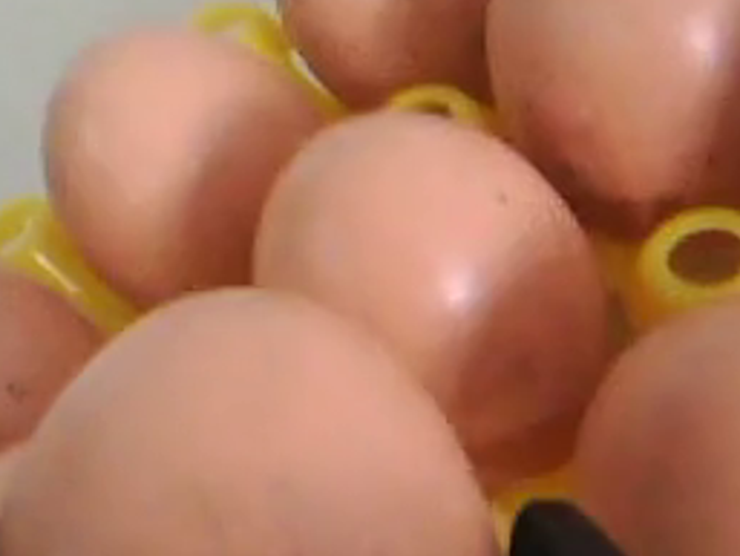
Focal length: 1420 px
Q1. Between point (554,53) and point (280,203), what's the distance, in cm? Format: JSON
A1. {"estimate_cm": 4.0}

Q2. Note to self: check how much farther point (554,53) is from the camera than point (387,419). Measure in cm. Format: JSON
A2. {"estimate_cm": 7.2}

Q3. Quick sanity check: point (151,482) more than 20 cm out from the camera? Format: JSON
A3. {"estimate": false}

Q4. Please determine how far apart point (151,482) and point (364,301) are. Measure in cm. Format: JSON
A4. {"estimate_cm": 6.3}

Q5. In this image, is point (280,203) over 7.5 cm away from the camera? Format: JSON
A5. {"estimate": true}

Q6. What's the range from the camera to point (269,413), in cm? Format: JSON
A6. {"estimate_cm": 10.1}

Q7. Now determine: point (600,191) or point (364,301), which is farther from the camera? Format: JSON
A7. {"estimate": "point (600,191)"}

